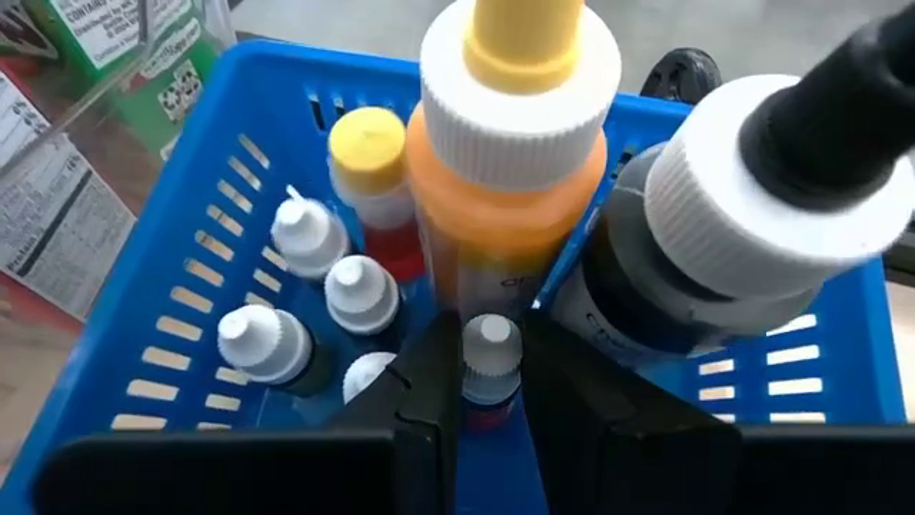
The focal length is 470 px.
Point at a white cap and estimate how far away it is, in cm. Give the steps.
Location: (265, 344)
Edges: (217, 333), (309, 356)
Size in the image = √((309 − 217)² + (356 − 333)²) = 95 px
Actual size ≈ 2.5 cm
Depth = focal length × actual size ÷ size in the image = 470 × 2.5 ÷ 95 = 12.4 cm
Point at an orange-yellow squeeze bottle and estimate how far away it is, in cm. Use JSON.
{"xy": [493, 199], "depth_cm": 7.0}
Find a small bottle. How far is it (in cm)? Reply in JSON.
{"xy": [491, 335], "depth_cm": 9.4}
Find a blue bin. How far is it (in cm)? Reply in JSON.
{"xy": [283, 87], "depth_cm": 13.4}
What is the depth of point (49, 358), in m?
0.148
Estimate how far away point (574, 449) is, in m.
0.071
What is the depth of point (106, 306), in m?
0.097
